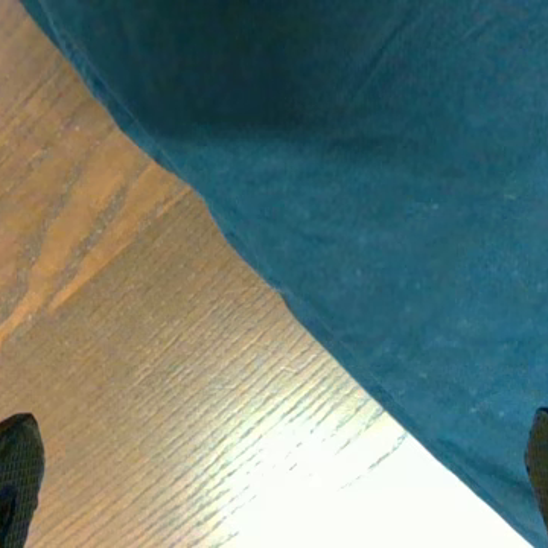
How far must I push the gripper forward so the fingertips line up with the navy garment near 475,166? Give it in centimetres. 15.0
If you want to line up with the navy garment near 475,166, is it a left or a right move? right
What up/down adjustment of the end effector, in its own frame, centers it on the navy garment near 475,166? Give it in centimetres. 2.2 up
